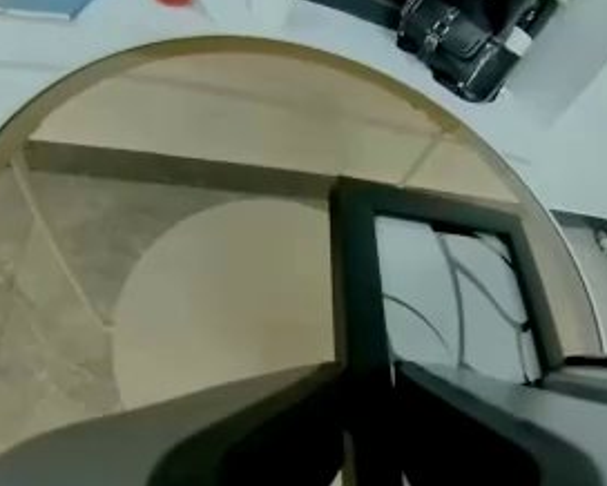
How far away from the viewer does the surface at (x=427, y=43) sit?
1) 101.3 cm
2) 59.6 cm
2
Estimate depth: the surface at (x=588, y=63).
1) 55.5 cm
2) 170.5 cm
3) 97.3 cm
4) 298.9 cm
1
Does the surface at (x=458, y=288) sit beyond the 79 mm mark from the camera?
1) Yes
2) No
1
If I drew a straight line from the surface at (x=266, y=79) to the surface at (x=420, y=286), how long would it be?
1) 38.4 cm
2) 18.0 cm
1
